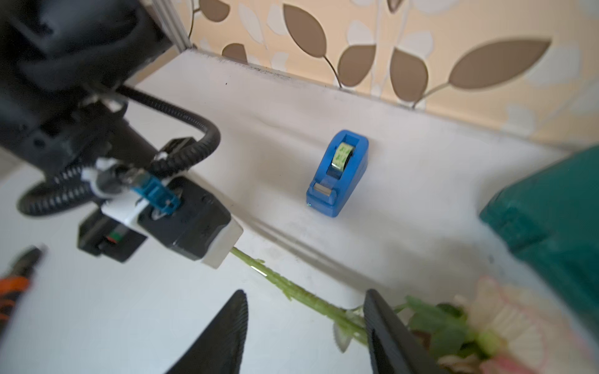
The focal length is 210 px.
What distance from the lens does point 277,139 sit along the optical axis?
0.393 meters

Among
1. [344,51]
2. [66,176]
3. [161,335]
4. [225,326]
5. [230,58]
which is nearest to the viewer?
[225,326]

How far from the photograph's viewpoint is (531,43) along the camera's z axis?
284 mm

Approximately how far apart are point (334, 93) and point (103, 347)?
512mm

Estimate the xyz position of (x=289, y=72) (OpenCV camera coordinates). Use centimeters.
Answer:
(-3.6, -25.5, 51.6)

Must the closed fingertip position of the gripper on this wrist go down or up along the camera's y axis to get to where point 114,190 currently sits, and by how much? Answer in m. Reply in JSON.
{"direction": "up", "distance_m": 0.047}

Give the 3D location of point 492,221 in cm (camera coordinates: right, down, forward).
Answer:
(23.2, 4.4, 25.9)

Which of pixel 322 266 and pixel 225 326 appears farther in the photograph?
pixel 322 266

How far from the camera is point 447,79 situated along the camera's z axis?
36.1 cm

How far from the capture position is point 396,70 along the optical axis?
0.393m

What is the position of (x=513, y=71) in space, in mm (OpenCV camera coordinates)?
(312, -156, 312)

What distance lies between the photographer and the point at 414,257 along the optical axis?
267mm

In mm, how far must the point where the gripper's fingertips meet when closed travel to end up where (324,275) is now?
181

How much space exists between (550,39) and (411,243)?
1.013 ft

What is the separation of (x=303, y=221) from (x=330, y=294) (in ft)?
0.313

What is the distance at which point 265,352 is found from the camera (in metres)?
0.228

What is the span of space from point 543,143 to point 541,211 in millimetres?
208

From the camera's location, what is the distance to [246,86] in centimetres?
49.5

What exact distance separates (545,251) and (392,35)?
349 millimetres

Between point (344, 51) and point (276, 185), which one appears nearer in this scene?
point (276, 185)

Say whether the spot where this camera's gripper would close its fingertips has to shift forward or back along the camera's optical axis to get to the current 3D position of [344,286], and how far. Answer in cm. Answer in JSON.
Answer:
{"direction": "forward", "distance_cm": 16.1}

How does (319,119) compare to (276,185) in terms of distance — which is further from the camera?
(319,119)

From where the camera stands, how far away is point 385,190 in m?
0.320

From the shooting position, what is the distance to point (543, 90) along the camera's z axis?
0.310 metres

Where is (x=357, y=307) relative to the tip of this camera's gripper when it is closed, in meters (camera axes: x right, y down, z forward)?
(0.061, 0.084, 0.149)

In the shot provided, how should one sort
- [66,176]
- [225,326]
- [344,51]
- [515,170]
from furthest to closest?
[344,51], [515,170], [66,176], [225,326]

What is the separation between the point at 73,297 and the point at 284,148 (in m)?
0.349
